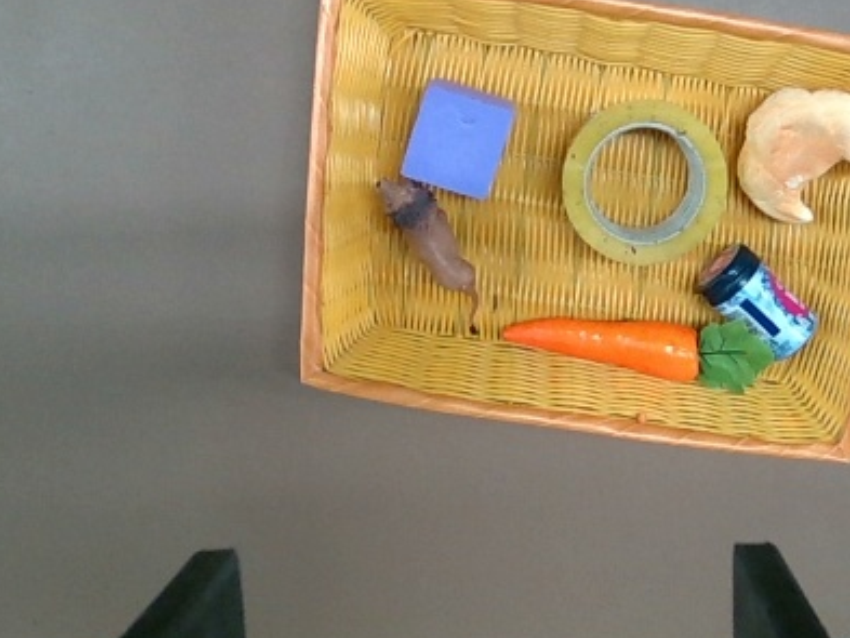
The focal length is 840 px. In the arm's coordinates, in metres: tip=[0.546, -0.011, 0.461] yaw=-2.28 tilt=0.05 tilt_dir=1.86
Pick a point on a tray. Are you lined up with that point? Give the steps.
Tray: at (608, 5)
Going straight down, the gripper lands at: (541, 238)
Offset right in the image ≈ 0.045 m
Offset up in the image ≈ 0.156 m
Image right, in the arm's axes = (cos(yaw), sin(yaw)) = (cos(-2.28), sin(-2.28)) = (-0.651, -0.759)
Image up, in the arm's axes = (-sin(yaw), cos(yaw)) = (0.759, -0.651)
Move = offset right × image right + offset up × image up = 0.045 × (-0.651, -0.759) + 0.156 × (0.759, -0.651) = (0.089, -0.136) m
Target = tip + move = (0.546, -0.011) + (0.089, -0.136) = (0.635, -0.147) m
Distance to move = √(0.089² + (-0.136)²) = 0.163 m
Lined up (within 0.02 m)? 0.163 ≥ 0.02, so no
